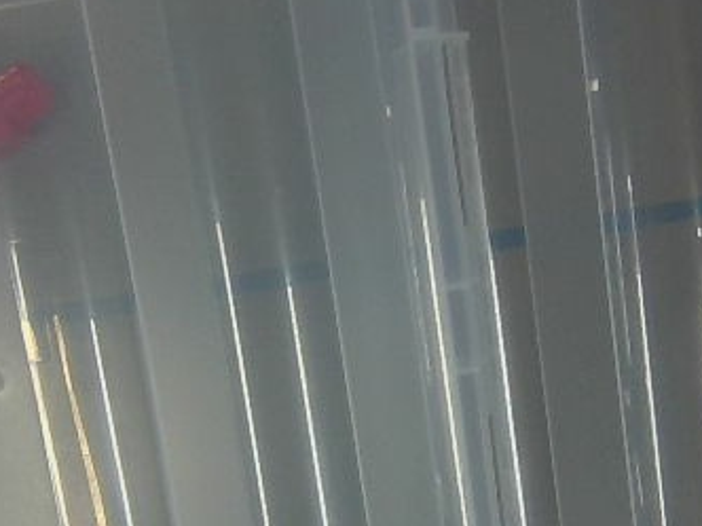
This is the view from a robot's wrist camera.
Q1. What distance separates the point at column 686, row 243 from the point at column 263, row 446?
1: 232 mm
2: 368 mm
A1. 1

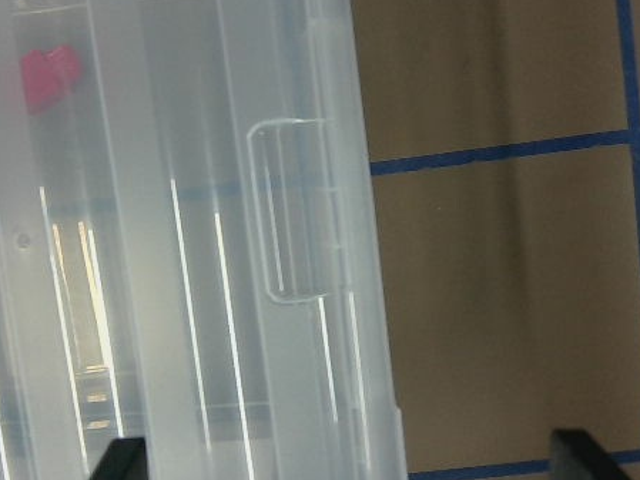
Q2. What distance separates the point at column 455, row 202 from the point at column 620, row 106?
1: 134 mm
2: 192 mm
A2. 1

